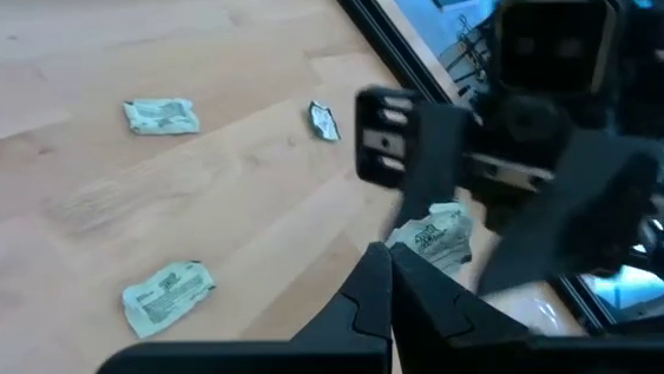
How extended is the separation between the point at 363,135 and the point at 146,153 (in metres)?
0.172

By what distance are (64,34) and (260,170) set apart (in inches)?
6.99

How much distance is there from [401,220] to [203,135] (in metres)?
0.240

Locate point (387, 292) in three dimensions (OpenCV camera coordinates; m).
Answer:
(0.011, 0.021, 0.074)

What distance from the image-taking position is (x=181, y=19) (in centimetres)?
37.1

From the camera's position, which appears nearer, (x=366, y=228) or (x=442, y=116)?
(x=442, y=116)

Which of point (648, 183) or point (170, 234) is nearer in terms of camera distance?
point (648, 183)

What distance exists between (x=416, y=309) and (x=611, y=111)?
0.484ft

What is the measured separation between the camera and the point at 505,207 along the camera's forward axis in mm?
185

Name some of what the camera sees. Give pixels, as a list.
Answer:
- sachet [436,234]

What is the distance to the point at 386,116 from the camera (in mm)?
211

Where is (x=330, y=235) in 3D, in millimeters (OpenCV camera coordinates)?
(-1, 46, 362)

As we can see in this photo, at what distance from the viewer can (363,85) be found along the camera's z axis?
0.518 meters

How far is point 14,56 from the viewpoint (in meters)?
0.266

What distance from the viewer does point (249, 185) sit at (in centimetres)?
33.3

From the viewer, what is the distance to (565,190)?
13.2cm

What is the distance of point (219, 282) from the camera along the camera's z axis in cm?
27.9

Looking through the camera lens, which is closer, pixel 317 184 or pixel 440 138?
pixel 440 138
